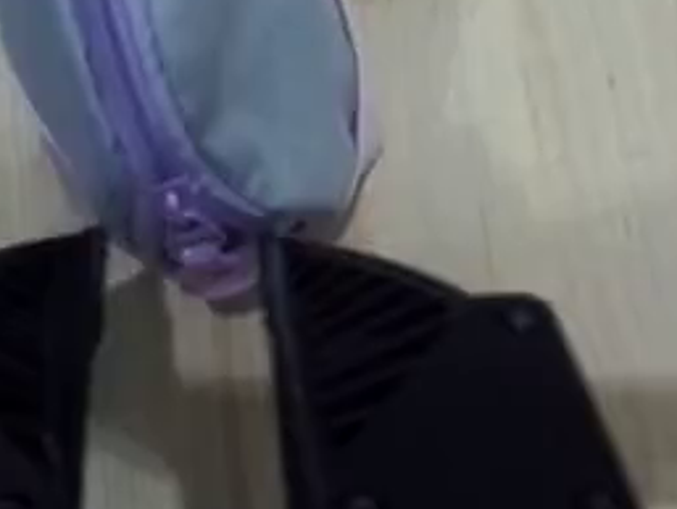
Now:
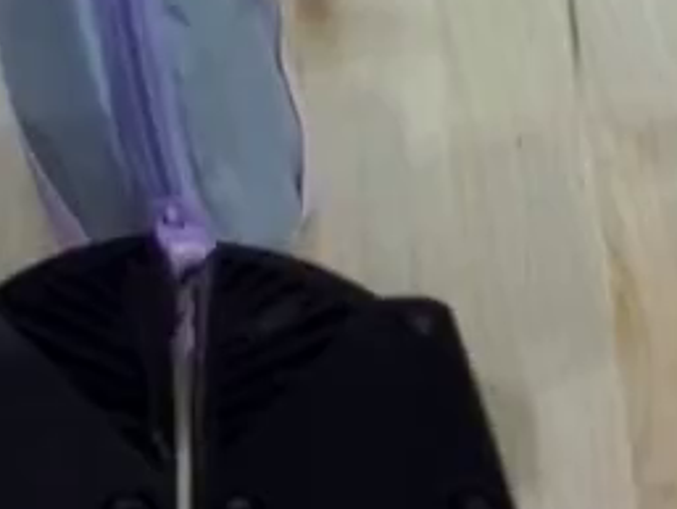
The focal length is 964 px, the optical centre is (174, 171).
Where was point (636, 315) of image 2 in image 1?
out of view
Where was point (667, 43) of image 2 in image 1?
out of view
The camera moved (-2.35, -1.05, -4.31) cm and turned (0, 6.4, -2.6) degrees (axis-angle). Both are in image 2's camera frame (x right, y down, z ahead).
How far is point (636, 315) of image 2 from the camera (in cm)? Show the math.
Same point in image 1: out of view, so can't triangulate
Depth ~ 30.6 cm
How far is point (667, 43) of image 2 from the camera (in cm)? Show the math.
Same point in image 1: out of view, so can't triangulate
Depth ~ 31.6 cm
